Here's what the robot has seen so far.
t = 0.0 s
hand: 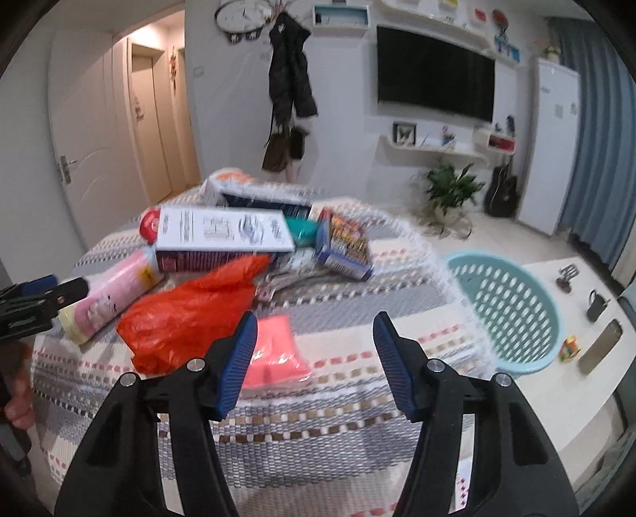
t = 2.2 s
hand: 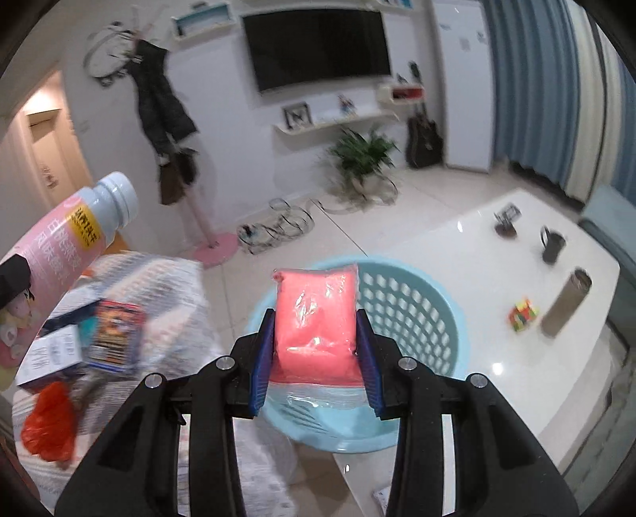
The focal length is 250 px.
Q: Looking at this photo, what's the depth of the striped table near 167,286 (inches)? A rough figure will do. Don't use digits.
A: Eleven inches
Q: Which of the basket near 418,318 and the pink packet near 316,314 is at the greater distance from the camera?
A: The basket
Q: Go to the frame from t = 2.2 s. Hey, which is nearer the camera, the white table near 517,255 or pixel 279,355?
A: Pixel 279,355
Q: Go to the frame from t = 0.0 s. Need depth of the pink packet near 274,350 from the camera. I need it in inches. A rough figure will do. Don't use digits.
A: Six inches
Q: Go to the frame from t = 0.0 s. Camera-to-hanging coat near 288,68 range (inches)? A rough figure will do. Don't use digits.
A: Thirty-eight inches
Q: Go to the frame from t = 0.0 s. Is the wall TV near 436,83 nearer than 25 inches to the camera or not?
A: No
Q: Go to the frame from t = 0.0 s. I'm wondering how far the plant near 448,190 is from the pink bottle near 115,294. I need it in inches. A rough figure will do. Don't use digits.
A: Seventy-two inches
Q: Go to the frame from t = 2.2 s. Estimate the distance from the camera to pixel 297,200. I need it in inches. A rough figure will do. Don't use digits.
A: Seventy-five inches
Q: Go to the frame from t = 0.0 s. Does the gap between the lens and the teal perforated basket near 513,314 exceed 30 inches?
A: No
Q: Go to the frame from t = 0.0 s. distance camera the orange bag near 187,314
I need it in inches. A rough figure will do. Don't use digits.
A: Six inches
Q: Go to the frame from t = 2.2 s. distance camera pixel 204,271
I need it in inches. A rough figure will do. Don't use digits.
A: Fifty-eight inches
